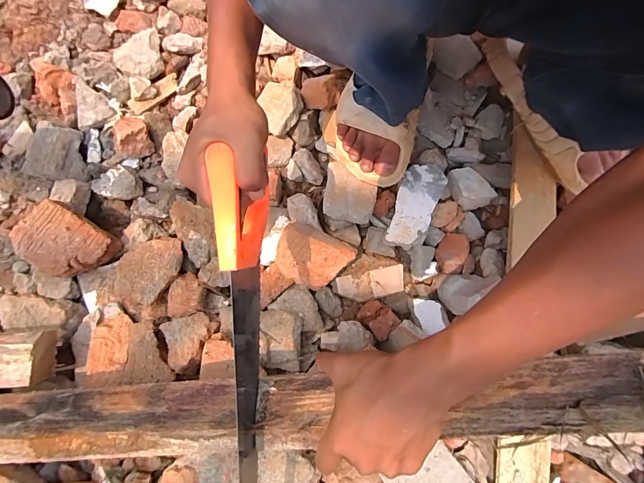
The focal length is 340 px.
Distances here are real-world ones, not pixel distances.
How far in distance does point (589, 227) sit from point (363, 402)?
0.678ft

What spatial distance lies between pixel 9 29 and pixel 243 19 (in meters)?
0.57

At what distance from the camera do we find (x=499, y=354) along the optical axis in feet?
0.81

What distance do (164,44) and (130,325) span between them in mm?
454

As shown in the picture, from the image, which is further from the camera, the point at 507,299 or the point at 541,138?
the point at 541,138

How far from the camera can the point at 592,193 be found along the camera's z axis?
22.4 centimetres

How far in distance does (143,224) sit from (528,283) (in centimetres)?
46.8

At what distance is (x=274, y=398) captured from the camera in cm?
32.9

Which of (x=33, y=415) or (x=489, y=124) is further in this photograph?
(x=489, y=124)

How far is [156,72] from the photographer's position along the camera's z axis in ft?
1.83

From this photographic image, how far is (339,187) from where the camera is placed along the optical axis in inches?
19.93

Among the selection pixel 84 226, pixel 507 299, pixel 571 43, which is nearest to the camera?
pixel 507 299

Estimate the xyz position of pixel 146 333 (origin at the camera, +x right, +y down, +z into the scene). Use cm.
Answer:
(-22.8, 12.0, 44.4)

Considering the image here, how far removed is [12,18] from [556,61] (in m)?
0.84

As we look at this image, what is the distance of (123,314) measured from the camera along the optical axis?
0.47 metres

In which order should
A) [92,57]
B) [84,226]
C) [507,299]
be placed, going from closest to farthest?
[507,299], [84,226], [92,57]

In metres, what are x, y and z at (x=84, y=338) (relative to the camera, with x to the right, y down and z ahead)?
(-0.304, 0.124, 0.439)

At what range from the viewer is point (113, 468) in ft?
1.37

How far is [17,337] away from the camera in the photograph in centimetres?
38.6

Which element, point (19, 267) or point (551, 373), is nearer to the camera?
point (551, 373)

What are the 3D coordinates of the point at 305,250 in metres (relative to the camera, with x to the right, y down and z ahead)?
(-0.022, 0.012, 0.454)

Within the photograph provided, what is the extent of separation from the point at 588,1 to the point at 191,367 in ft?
1.83

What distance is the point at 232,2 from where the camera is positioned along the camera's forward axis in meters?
0.28
